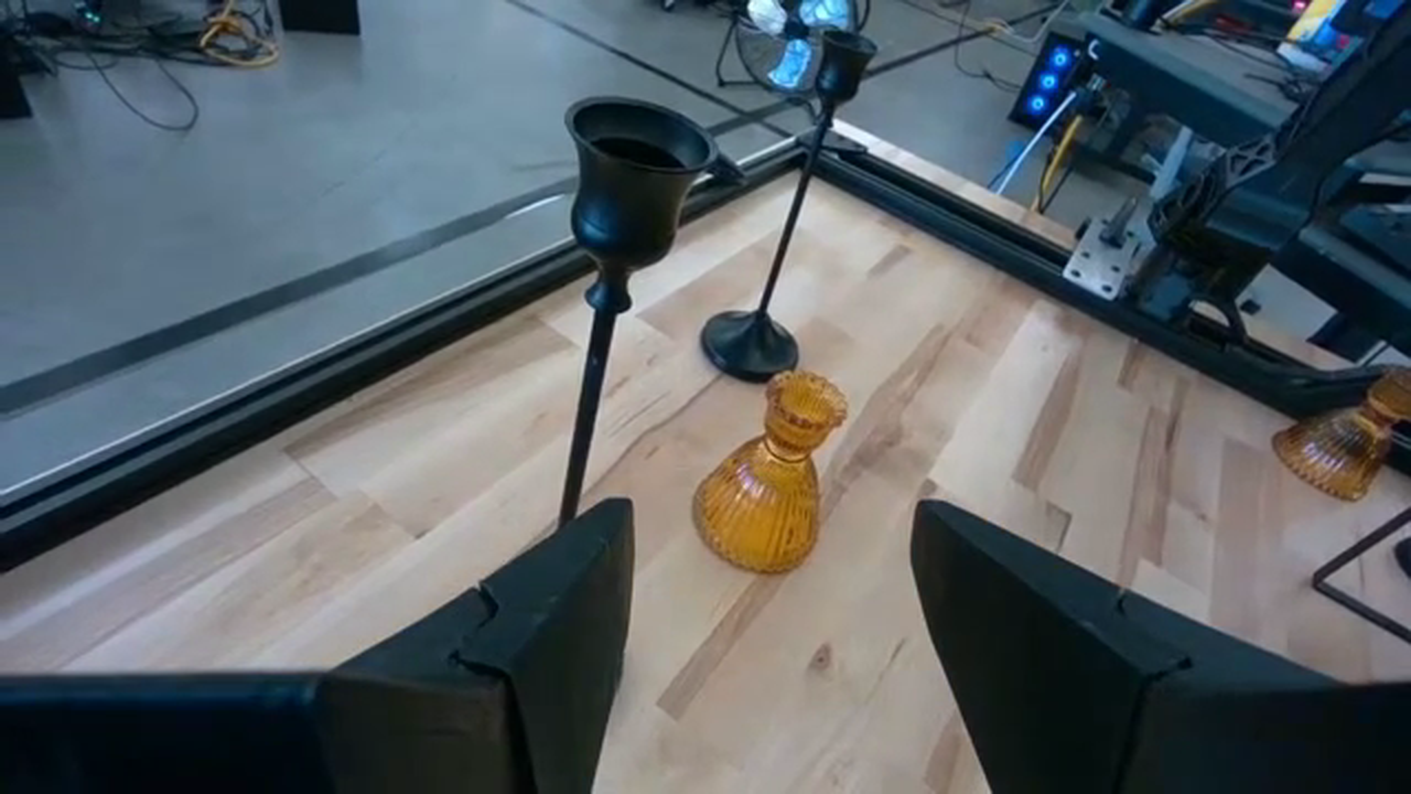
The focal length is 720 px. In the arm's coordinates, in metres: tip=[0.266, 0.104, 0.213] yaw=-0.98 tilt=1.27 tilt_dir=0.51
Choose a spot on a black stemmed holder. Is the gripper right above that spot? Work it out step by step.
Black stemmed holder: at (746, 342)
Going straight down, the gripper lands: below the picture
Gap right in the picture ≈ 0.055 m
Gap up in the picture ≈ 0.327 m
Picture right, in the arm's axes = (cos(yaw), sin(yaw)) = (cos(-0.98), sin(-0.98)) = (0.557, -0.830)
Picture up, in the arm's axes = (-sin(yaw), cos(yaw)) = (0.830, 0.557)
Move = gap right · picture right + gap up · picture up = 0.055 · (0.557, -0.830) + 0.327 · (0.830, 0.557) = (0.302, 0.136) m
New position = tip + move = (0.266, 0.104) + (0.302, 0.136) = (0.568, 0.240) m
Distance to move = √(0.302² + 0.136²) = 0.331 m
Lined up (within 0.02 m)? 0.331 ≥ 0.02, so no
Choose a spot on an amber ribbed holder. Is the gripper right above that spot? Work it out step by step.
Amber ribbed holder: at (757, 497)
Going straight down, the gripper lands: below the picture
Gap right in the picture ≈ 0.054 m
Gap up in the picture ≈ 0.178 m
Picture right, in the arm's axes = (cos(yaw), sin(yaw)) = (cos(-0.98), sin(-0.98)) = (0.557, -0.830)
Picture up, in the arm's axes = (-sin(yaw), cos(yaw)) = (0.830, 0.557)
Move = gap right · picture right + gap up · picture up = 0.054 · (0.557, -0.830) + 0.178 · (0.830, 0.557) = (0.178, 0.054) m
New position = tip + move = (0.266, 0.104) + (0.178, 0.054) = (0.444, 0.158) m
Distance to move = √(0.178² + 0.054²) = 0.186 m
Lined up (within 0.02 m)? 0.186 ≥ 0.02, so no
